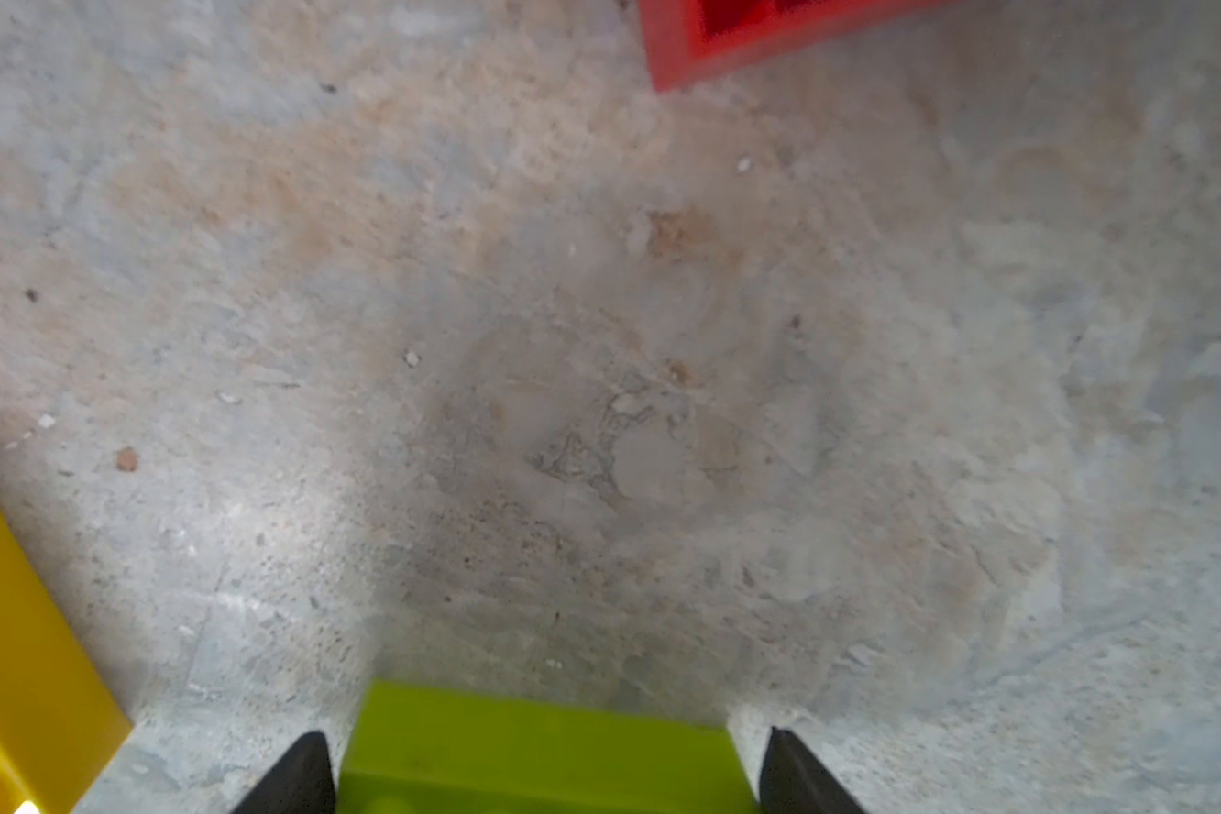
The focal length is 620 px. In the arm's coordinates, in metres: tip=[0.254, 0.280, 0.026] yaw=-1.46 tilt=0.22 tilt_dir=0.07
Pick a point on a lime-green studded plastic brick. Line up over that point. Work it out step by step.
Lime-green studded plastic brick: at (544, 809)
Where the gripper would land: (543, 757)
Error right in the picture: about 0.001 m
Error up in the picture: about -0.002 m
Picture right, in the arm's axes = (cos(yaw), sin(yaw)) = (cos(-1.46), sin(-1.46)) = (0.111, -0.994)
Picture up, in the arm's axes = (-sin(yaw), cos(yaw)) = (0.994, 0.111)
Move = error right * picture right + error up * picture up = 0.001 * (0.111, -0.994) + (-0.002) * (0.994, 0.111) = (-0.002, -0.001) m
New position = tip + move = (0.254, 0.280) + (-0.002, -0.001) = (0.252, 0.279) m
Length of the move = sqrt((-0.002)^2 + (-0.001)^2) = 0.002 m
Lined up already (within 0.02 m)? 0.002 < 0.02, so yes
